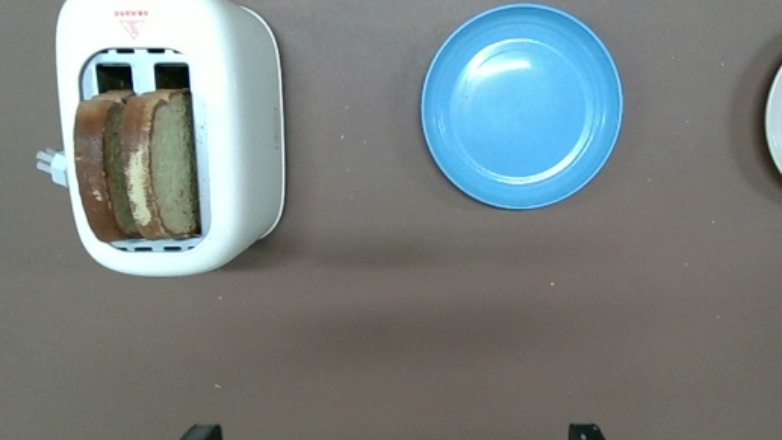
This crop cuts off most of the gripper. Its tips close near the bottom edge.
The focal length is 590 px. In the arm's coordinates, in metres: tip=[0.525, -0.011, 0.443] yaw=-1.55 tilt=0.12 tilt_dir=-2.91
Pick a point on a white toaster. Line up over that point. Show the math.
White toaster: pixel (135, 30)
Going straight down, the gripper lands at: (412, 185)
Error right in the picture ≈ -0.193 m
Error up in the picture ≈ 0.141 m
Picture right, in the arm's axes = (cos(yaw), sin(yaw)) = (cos(-1.55), sin(-1.55)) = (0.021, -1.000)
Picture up, in the arm's axes = (-sin(yaw), cos(yaw)) = (1.000, 0.021)
Move = error right × picture right + error up × picture up = -0.193 × (0.021, -1.000) + 0.141 × (1.000, 0.021) = (0.137, 0.196) m
Goal = tip + move = (0.525, -0.011) + (0.137, 0.196) = (0.662, 0.185) m
Length of the move = √(0.137² + 0.196²) = 0.239 m
Lined up before the move (within 0.02 m)? 0.239 ≥ 0.02, so no
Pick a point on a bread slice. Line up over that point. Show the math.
Bread slice: pixel (159, 124)
Going straight down, the gripper lands at: (412, 185)
Error right in the picture ≈ -0.165 m
Error up in the picture ≈ 0.076 m
Picture right, in the arm's axes = (cos(yaw), sin(yaw)) = (cos(-1.55), sin(-1.55)) = (0.021, -1.000)
Picture up, in the arm's axes = (-sin(yaw), cos(yaw)) = (1.000, 0.021)
Move = error right × picture right + error up × picture up = -0.165 × (0.021, -1.000) + 0.076 × (1.000, 0.021) = (0.073, 0.167) m
Goal = tip + move = (0.525, -0.011) + (0.073, 0.167) = (0.598, 0.156) m
Length of the move = √(0.073² + 0.167²) = 0.182 m
Lined up before the move (within 0.02 m)? 0.182 ≥ 0.02, so no
